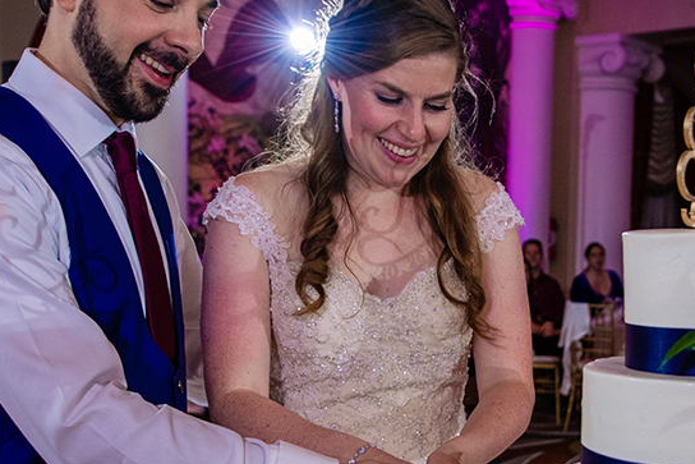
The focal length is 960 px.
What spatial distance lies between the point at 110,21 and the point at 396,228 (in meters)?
0.71

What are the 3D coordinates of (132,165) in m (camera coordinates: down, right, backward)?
(-0.10, -0.33, -1.49)

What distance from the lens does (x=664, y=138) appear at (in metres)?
12.9

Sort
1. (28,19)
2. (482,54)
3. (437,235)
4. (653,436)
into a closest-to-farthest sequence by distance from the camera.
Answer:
(653,436), (437,235), (28,19), (482,54)

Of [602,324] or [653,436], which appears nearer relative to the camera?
[653,436]

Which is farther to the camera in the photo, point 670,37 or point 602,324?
point 670,37

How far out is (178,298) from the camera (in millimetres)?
1542

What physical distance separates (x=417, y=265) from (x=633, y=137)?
34.1 ft

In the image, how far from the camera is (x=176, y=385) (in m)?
1.46

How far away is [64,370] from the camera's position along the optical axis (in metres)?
1.21

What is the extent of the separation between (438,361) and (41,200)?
822mm

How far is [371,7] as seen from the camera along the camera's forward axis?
1723 millimetres

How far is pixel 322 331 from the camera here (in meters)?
1.78

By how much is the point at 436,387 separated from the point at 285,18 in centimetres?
654

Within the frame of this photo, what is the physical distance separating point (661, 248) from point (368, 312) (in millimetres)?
693

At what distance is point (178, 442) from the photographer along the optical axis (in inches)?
48.8

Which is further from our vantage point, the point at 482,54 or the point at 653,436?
the point at 482,54

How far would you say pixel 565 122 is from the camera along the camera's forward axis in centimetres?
1124

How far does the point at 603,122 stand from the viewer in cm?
1090

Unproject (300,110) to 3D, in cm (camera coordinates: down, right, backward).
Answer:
(-25, -9, -199)

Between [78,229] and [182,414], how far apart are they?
0.30 metres

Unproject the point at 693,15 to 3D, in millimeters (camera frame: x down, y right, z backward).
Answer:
(-2326, 3733, -10322)

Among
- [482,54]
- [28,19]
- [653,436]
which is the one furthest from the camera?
[482,54]
